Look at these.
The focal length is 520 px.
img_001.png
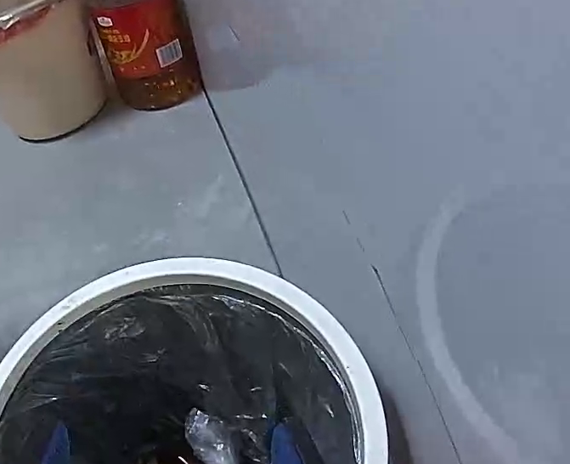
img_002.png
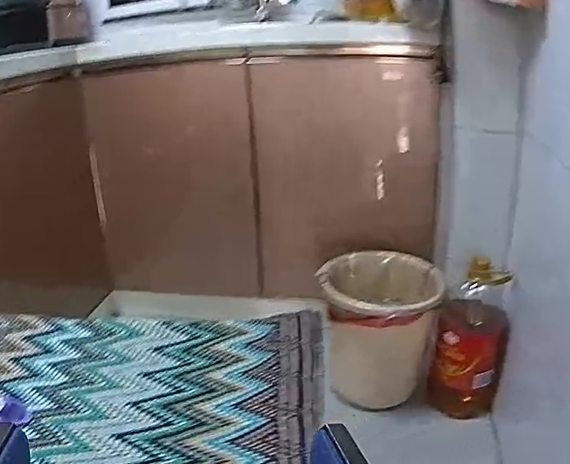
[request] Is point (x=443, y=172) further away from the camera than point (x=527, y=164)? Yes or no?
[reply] yes
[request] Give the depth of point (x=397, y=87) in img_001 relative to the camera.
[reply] 7.6 inches
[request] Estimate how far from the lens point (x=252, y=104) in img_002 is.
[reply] 48.8 inches
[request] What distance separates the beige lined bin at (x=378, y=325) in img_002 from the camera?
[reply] 39.9 inches
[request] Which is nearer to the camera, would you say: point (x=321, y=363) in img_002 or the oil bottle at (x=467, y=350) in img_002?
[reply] point (x=321, y=363) in img_002
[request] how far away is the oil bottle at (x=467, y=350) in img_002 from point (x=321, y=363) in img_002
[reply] 25.1 inches
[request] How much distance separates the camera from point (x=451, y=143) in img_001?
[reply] 6.6 inches
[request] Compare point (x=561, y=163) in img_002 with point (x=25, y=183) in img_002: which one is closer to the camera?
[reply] point (x=561, y=163) in img_002
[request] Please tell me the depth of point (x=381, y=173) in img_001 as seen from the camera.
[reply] 9.4 inches
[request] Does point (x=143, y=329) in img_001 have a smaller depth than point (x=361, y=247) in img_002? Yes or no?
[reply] yes
